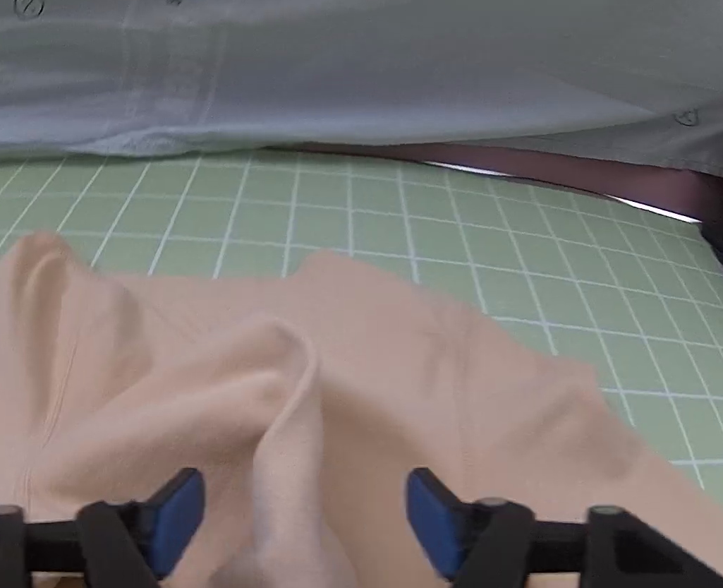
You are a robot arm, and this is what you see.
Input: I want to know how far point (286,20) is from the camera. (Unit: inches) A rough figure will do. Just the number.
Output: 13
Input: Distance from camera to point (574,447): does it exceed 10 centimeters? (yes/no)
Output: Yes
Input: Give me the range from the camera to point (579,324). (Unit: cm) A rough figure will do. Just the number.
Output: 31
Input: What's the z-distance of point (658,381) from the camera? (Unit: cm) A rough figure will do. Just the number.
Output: 28
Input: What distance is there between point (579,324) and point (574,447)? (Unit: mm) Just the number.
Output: 105
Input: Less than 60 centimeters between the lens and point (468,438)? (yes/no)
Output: Yes
